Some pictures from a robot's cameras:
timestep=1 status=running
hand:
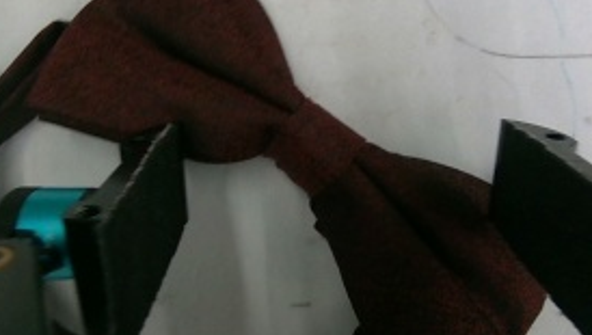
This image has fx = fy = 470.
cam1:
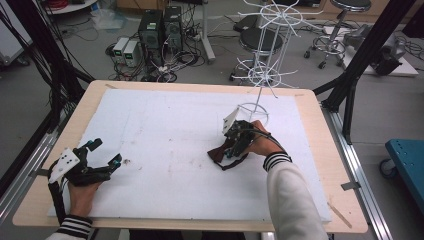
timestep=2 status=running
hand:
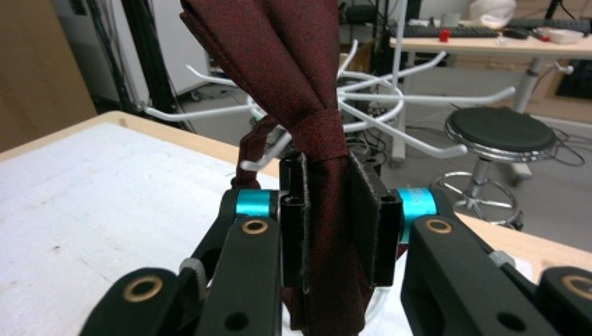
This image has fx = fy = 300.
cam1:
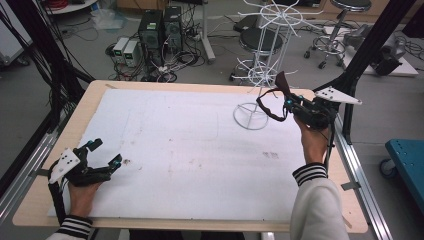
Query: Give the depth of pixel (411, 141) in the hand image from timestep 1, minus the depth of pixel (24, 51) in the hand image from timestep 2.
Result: -53.7 inches
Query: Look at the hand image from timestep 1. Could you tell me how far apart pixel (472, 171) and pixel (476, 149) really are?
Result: 0.2 inches
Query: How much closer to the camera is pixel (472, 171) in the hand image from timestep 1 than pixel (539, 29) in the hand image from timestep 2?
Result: 44.2 inches
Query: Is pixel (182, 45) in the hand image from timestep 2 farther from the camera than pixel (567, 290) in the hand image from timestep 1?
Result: Yes
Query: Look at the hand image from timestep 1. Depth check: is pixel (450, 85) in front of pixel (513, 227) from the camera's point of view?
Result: No
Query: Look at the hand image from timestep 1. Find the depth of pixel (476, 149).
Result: 4.8 inches
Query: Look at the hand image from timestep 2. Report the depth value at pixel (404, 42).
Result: 49.1 inches
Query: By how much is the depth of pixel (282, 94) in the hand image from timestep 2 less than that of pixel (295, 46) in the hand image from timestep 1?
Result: 0.9 inches
